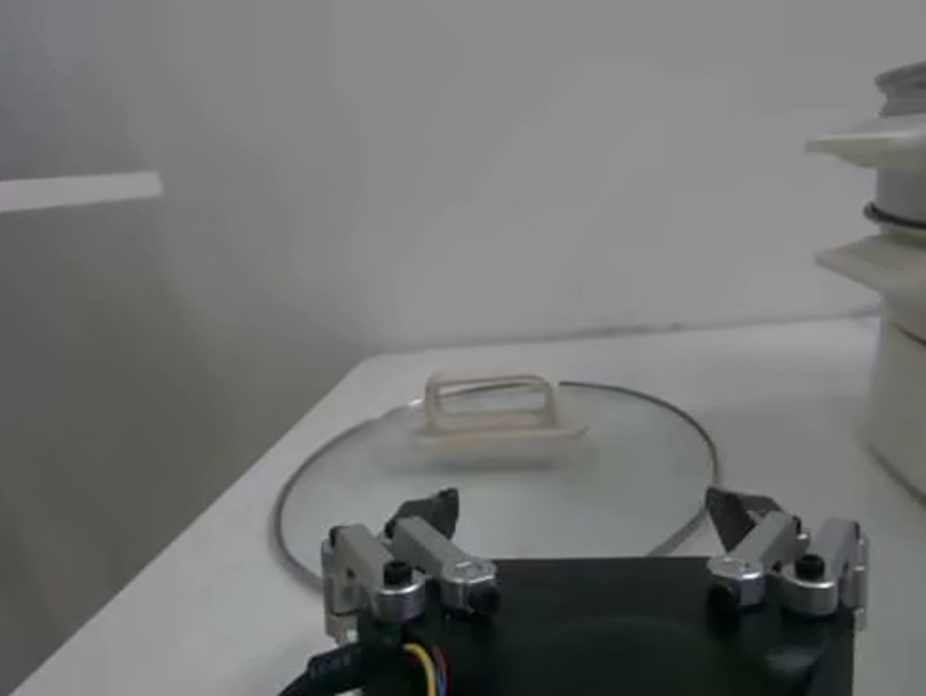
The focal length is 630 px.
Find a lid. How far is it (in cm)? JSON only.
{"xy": [577, 462], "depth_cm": 42.1}
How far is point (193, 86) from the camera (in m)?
0.64
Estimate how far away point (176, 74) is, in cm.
64.2
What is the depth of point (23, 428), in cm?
80.8
